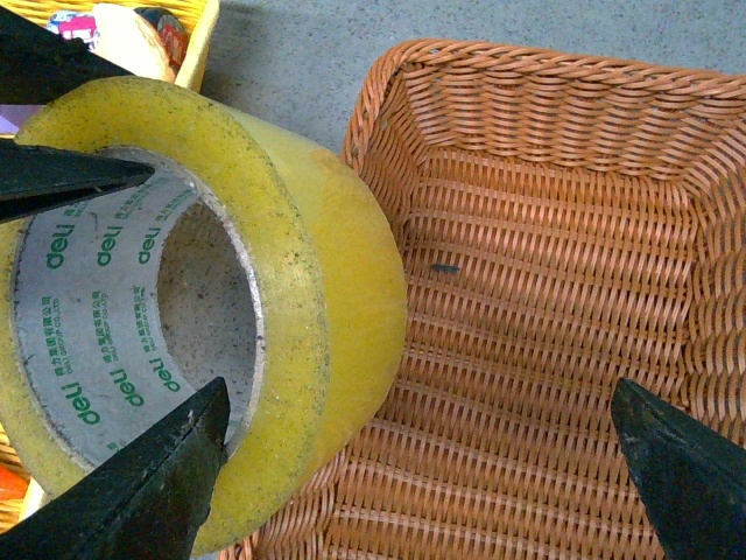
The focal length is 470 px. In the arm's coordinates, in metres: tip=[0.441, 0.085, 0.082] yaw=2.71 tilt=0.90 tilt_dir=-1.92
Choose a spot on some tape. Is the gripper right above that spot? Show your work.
Tape: at (247, 267)
Going straight down, the gripper lands at: (415, 434)
Offset right in the image: about -0.032 m
Offset up in the image: about 0.022 m
Image right, in the arm's axes = (cos(yaw), sin(yaw)) = (cos(2.71), sin(2.71)) = (-0.908, 0.418)
Image up, in the arm's axes = (-sin(yaw), cos(yaw)) = (-0.418, -0.908)
Move = offset right * image right + offset up * image up = -0.032 * (-0.908, 0.418) + 0.022 * (-0.418, -0.908) = (0.020, -0.033) m
New position = tip + move = (0.441, 0.085) + (0.020, -0.033) = (0.461, 0.052) m
Distance to move = sqrt(0.020^2 + (-0.033)^2) = 0.039 m
Lined up (within 0.02 m)? 0.039 >= 0.02, so no
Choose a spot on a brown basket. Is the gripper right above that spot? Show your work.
Brown basket: at (561, 193)
Going straight down, the gripper lands at: (415, 434)
Offset right in the image: about 0.092 m
Offset up in the image: about 0.142 m
Image right, in the arm's axes = (cos(yaw), sin(yaw)) = (cos(2.71), sin(2.71)) = (-0.908, 0.418)
Image up, in the arm's axes = (-sin(yaw), cos(yaw)) = (-0.418, -0.908)
Move = offset right * image right + offset up * image up = 0.092 * (-0.908, 0.418) + 0.142 * (-0.418, -0.908) = (-0.143, -0.090) m
New position = tip + move = (0.441, 0.085) + (-0.143, -0.090) = (0.298, -0.005) m
Distance to move = sqrt((-0.143)^2 + (-0.090)^2) = 0.169 m
Lined up (within 0.02 m)? 0.169 >= 0.02, so no
